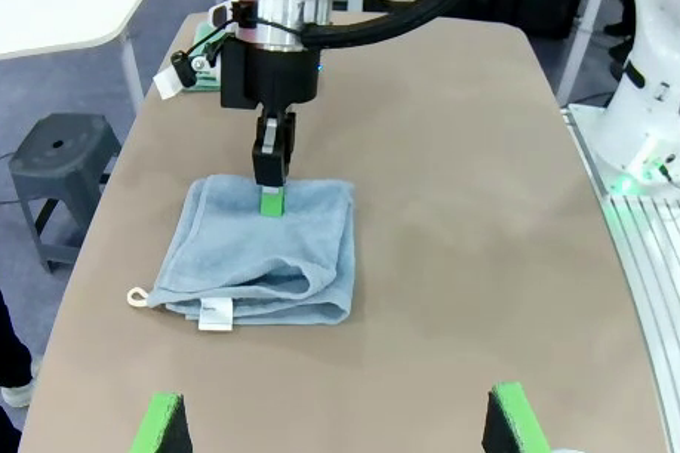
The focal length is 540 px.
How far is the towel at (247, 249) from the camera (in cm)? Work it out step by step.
Actual size ≈ 19.1 cm
Edge pixels: (171, 246), (353, 255)
Apparent size = √((353 - 171)² + (255 - 246)²) = 182 px
Distance = focal length × actual size / apparent size = 540 × 19.1 / 182 = 56.7 cm
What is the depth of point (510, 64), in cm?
79.4
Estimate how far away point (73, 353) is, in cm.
47.0
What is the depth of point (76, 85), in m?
2.246
